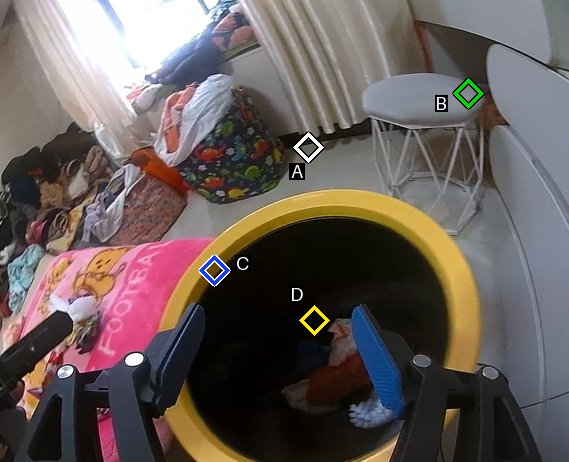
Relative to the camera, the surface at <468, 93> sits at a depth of 453mm.
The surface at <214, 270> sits 264mm from the camera.
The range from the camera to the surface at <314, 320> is 374mm.
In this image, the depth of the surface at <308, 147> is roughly 1419mm.
